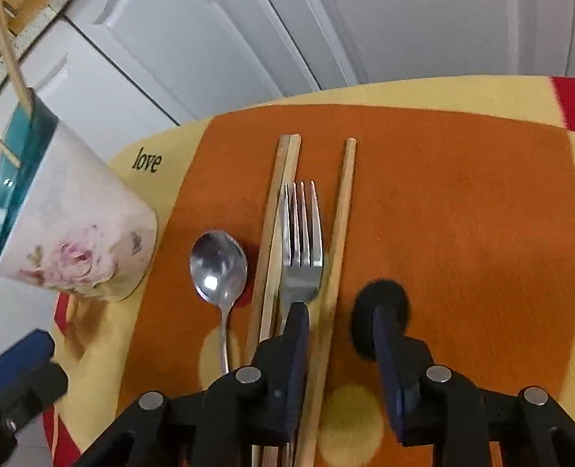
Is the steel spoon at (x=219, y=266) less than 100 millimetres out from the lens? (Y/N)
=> N.
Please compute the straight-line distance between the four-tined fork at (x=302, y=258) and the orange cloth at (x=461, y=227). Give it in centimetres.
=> Roughly 8.0 centimetres.
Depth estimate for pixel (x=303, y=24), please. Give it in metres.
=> I'd estimate 0.434 metres.
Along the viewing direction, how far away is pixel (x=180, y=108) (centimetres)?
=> I'd estimate 76.6 centimetres.
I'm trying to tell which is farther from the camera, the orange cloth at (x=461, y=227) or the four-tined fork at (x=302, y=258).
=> The four-tined fork, by depth.
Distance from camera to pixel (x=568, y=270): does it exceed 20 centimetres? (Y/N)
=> N.
